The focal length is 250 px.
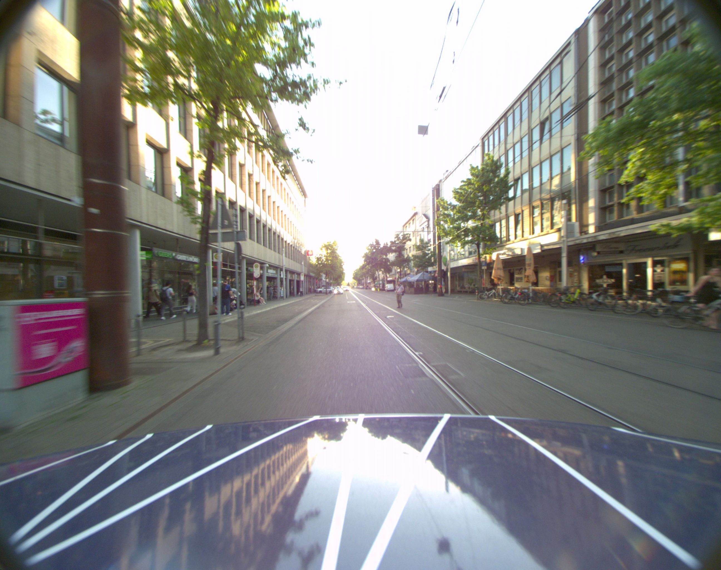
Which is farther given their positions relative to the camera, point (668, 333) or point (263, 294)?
point (263, 294)

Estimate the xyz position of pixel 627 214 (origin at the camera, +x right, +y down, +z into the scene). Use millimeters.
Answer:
(14716, -4058, 14025)

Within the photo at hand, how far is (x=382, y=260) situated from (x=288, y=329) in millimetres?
56162

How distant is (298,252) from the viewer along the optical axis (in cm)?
4137

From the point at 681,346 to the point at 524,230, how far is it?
2065 centimetres

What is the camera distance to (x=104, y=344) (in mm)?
3797

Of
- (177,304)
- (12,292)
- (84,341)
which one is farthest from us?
(177,304)

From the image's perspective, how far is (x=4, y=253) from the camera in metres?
8.59

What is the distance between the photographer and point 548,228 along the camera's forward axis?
68.1 ft

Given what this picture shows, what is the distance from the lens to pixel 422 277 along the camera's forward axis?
3811cm

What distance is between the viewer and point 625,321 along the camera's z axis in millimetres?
9318

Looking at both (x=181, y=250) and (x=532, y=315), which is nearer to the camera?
(x=532, y=315)

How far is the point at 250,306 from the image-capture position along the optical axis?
68.4ft

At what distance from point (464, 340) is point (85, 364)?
7801 mm

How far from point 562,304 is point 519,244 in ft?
36.8

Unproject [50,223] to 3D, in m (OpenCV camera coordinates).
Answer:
(-10.29, -2.12, 8.36)

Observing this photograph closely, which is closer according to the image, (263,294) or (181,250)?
(181,250)

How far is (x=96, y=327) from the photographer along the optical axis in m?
3.73

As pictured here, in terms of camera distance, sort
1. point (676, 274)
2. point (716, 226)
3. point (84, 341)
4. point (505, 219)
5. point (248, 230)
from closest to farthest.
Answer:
point (84, 341), point (716, 226), point (676, 274), point (248, 230), point (505, 219)

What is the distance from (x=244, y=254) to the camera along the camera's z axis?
18.9m

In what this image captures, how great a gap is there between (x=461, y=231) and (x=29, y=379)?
21.0 metres

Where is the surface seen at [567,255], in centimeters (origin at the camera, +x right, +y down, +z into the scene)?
(1133, -175, 1392)

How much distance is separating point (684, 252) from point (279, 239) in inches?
1197
